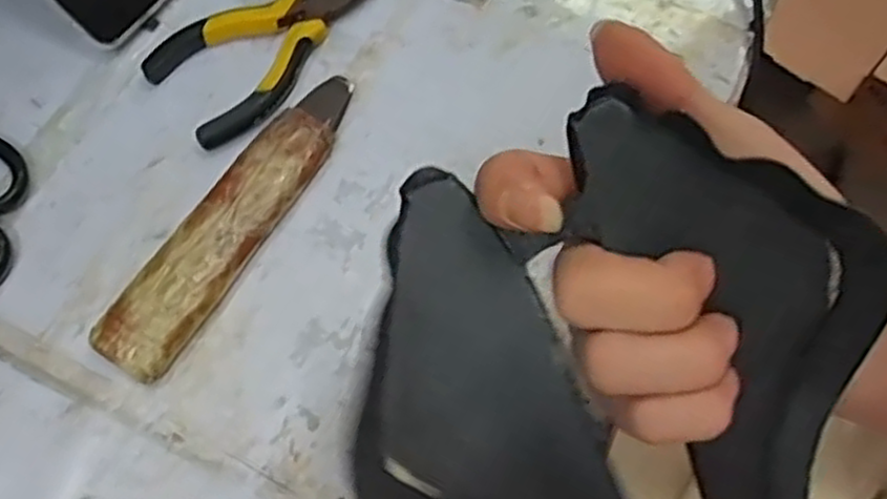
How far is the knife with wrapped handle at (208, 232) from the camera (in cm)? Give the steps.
Opposite edges: (345, 79), (117, 367)
Physical size ≈ 18.9 cm
Size in pixels = √((345 − 117)² + (367 − 79)²) = 367 px
Focal length ≈ 770 px
Depth = focal length × physical size ÷ size in pixels = 770 × 18.9 ÷ 367 = 39.7 cm
